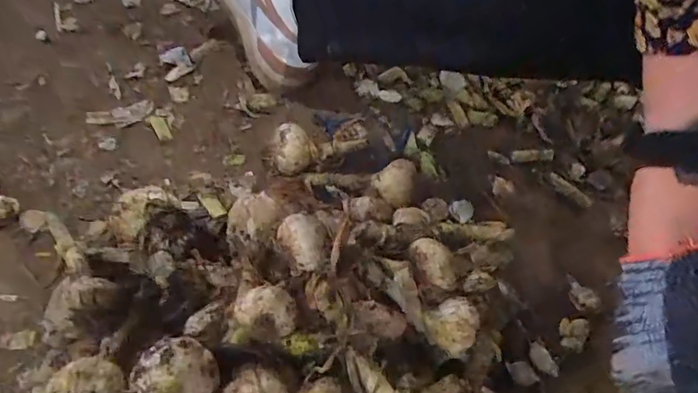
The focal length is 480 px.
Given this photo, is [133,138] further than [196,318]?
Yes

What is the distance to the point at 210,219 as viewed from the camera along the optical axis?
52.2 cm

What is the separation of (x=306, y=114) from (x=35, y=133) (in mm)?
331

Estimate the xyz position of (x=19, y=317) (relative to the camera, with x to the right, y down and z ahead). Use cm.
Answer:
(-31.8, 11.7, 46.5)

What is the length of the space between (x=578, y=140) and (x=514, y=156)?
89mm

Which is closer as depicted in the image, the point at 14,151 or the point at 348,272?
the point at 348,272

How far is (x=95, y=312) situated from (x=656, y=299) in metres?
0.423

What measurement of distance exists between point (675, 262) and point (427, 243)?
0.219 m

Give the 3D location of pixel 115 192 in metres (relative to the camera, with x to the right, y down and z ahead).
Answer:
(-0.265, -0.005, 0.546)

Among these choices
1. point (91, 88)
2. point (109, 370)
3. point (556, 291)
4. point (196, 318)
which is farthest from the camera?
point (91, 88)

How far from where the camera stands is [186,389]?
0.356 meters

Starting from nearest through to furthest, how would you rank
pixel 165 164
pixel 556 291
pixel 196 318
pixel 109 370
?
1. pixel 109 370
2. pixel 196 318
3. pixel 556 291
4. pixel 165 164

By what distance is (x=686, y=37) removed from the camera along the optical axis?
26.2cm

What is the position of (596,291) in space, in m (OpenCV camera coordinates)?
(0.266, 0.102, 0.516)

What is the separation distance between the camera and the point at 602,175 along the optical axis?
59.9 cm

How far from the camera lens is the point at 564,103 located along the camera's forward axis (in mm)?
644

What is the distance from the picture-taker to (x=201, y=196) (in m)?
0.551

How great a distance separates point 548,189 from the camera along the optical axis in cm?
59.0

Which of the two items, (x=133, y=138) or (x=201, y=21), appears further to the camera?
(x=201, y=21)

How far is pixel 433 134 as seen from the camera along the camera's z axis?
0.624 m

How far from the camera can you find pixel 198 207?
54.1 cm

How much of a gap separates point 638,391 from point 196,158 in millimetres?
497

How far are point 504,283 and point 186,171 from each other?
38.5cm
